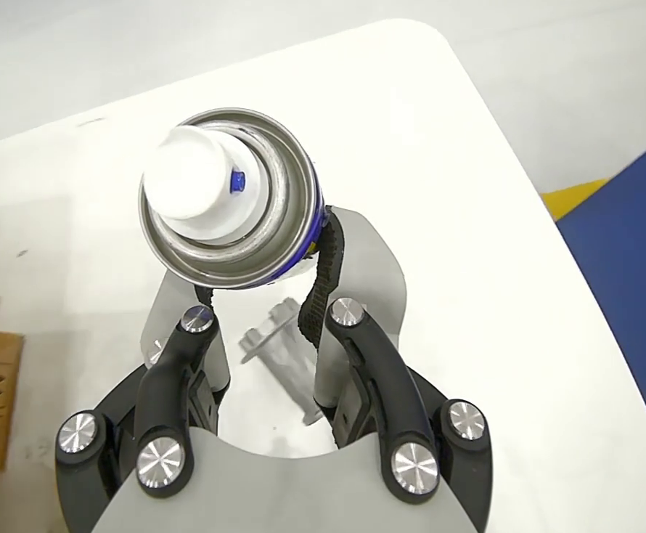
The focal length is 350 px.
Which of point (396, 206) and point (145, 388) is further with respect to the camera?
point (396, 206)

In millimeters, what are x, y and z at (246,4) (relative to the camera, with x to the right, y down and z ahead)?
(-328, -1086, 1310)

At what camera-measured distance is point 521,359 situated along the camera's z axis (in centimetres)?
23.8

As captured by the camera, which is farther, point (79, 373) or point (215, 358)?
point (79, 373)

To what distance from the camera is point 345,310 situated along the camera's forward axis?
9.0 centimetres

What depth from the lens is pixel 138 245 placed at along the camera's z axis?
0.937 ft

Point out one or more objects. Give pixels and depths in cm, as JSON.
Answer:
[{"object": "spray can", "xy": [229, 195], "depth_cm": 8.0}]

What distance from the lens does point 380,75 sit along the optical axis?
0.311 meters

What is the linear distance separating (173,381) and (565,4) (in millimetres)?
1761

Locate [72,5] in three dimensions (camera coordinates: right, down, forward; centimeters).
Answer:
(-121.5, -124.9, 143.4)

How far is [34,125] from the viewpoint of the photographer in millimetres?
1231

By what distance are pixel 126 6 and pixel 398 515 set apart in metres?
2.020

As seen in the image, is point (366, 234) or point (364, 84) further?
point (364, 84)

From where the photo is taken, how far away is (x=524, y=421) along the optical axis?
0.228 m

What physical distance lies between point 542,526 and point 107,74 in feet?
5.714

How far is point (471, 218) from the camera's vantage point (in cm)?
26.6

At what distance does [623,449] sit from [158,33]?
5.835ft

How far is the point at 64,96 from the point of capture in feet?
4.164
